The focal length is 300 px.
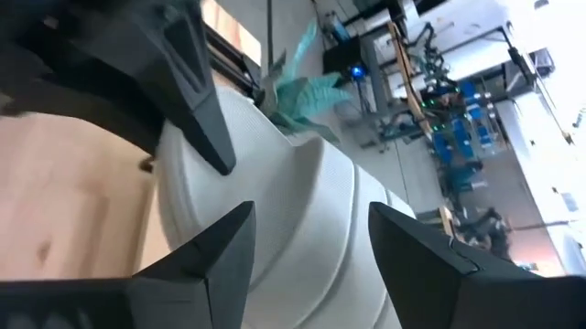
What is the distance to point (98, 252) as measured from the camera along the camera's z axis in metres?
0.327

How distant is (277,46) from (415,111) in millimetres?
1590

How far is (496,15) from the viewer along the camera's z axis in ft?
12.638

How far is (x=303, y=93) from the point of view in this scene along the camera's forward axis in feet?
1.564

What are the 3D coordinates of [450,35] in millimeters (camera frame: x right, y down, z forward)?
(2123, -1707, 3965)

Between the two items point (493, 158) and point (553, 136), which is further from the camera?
point (493, 158)

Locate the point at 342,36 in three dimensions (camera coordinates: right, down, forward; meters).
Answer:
(0.694, -1.713, 4.030)

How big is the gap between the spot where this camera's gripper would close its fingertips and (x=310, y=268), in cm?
2.0

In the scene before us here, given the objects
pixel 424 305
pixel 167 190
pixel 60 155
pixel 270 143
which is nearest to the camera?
pixel 424 305

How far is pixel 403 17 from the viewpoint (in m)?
3.727

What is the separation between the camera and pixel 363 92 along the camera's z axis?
3.627 meters

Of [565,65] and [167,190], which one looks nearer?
[167,190]

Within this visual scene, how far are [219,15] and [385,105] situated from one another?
9.716ft

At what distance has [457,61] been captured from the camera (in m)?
3.750

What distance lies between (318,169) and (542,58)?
5.352 meters

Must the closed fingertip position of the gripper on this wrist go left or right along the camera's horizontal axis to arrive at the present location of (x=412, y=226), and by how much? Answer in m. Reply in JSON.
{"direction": "right", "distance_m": 0.024}

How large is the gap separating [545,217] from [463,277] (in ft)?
17.241

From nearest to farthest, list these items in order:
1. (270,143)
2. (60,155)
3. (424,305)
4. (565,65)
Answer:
1. (424,305)
2. (270,143)
3. (60,155)
4. (565,65)

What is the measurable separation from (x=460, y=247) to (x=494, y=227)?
3486mm

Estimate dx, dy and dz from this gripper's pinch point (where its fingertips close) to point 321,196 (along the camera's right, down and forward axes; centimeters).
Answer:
(0.1, -0.6, 0.6)

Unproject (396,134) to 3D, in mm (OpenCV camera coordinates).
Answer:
(1268, -336, 3626)

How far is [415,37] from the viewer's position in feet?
12.456

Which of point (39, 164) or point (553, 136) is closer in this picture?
point (39, 164)

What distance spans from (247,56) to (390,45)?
3635 mm

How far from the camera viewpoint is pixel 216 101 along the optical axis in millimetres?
130

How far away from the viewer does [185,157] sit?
11.3cm

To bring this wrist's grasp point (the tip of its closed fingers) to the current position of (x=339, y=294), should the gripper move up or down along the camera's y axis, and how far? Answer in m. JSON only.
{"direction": "down", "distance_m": 0.029}
